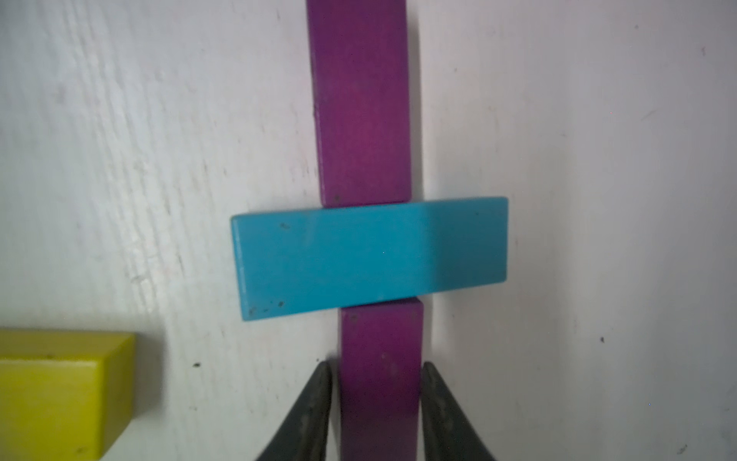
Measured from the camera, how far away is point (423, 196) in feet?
0.32

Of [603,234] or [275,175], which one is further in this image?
[603,234]

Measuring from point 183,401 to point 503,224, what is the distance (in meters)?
0.12

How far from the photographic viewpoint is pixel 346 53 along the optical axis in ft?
0.24

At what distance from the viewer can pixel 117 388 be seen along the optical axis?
7.4cm

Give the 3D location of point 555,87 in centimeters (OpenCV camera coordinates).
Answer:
(7.8, -5.5, 10.8)

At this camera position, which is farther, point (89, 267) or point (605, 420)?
point (605, 420)

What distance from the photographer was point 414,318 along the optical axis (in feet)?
0.28

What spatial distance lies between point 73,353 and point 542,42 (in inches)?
7.20

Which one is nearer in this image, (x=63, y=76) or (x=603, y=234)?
(x=63, y=76)

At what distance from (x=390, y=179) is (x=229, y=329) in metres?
0.07

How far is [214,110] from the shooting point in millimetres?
80

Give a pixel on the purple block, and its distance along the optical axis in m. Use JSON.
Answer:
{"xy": [362, 100], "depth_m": 0.077}

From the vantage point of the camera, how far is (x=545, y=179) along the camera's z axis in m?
0.11

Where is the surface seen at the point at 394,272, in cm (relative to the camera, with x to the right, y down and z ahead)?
(0.8, 1.3, 8.4)

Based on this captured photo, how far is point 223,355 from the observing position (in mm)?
88

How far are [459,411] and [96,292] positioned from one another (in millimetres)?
111

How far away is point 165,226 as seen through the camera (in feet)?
0.26
